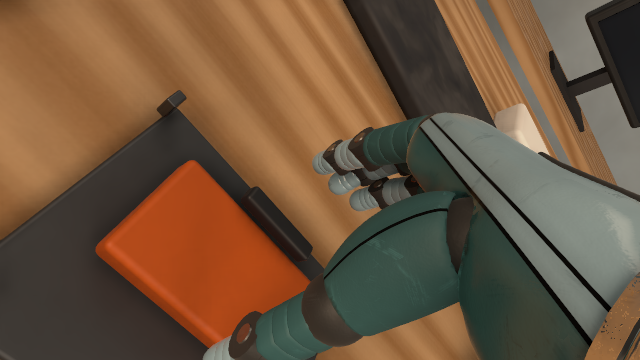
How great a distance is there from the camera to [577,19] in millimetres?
1895

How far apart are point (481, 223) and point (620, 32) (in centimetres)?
145.3

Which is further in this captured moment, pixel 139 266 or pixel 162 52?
pixel 162 52

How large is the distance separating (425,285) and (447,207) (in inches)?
0.66

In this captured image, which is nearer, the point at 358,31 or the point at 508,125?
the point at 358,31

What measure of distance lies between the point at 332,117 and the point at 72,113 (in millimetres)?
167

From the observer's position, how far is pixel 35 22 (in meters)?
0.151

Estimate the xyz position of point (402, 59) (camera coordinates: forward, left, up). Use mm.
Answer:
(338, -73, 107)

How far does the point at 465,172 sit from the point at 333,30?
259mm

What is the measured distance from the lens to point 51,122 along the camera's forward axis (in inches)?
5.70

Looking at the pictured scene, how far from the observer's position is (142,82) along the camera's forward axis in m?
0.177

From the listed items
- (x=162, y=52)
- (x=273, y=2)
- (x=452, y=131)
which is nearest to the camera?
(x=452, y=131)

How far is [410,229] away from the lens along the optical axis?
0.079 m

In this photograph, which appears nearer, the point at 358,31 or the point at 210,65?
the point at 210,65

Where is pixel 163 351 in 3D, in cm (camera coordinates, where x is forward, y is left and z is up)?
(14.2, 5.9, -6.4)

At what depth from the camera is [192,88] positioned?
19.6 centimetres

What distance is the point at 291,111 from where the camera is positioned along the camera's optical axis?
246 mm

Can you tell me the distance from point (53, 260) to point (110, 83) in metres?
0.079

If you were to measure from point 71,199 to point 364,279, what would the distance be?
0.367 ft

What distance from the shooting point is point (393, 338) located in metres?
0.254

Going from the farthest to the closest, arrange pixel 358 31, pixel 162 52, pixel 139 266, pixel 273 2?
pixel 358 31 > pixel 273 2 > pixel 162 52 > pixel 139 266

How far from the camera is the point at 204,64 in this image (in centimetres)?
20.6

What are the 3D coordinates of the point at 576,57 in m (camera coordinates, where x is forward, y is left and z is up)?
(2.000, -1.351, 0.645)
